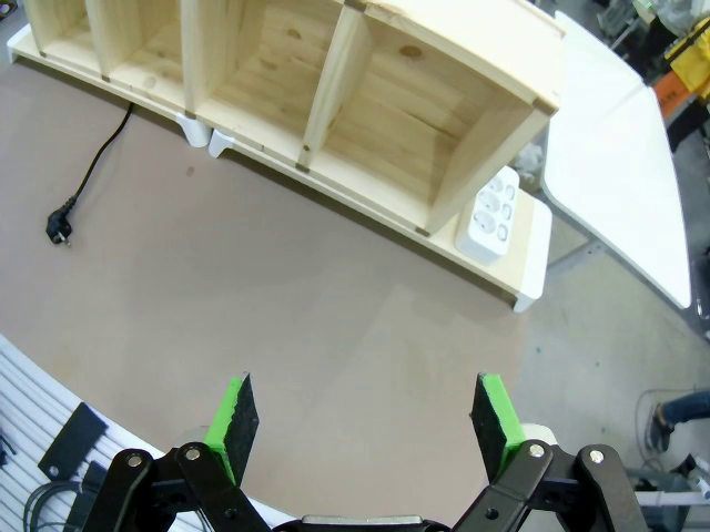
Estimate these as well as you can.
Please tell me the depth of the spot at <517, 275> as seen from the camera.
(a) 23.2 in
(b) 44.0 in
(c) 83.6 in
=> a
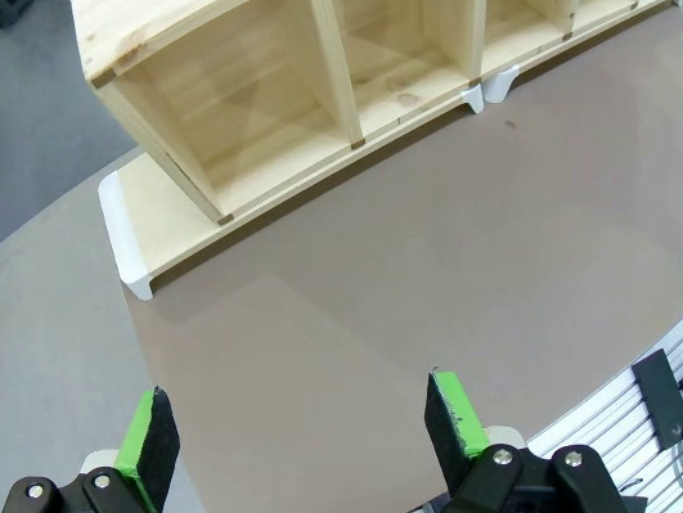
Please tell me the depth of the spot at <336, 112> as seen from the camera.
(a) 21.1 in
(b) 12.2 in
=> a
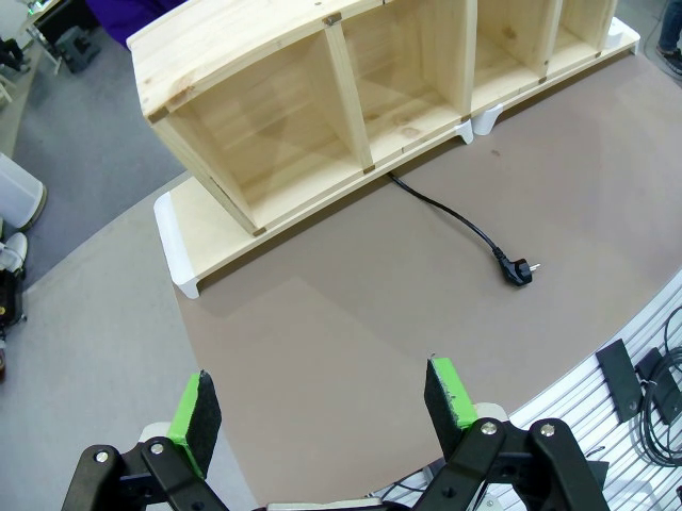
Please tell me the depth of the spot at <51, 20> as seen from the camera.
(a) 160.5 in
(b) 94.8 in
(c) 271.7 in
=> b
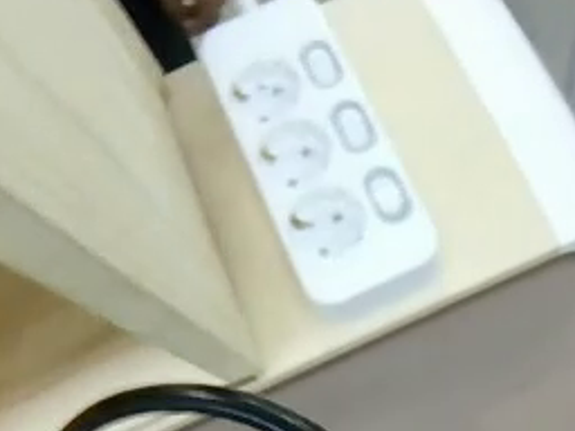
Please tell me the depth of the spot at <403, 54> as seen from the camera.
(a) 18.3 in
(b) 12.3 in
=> a
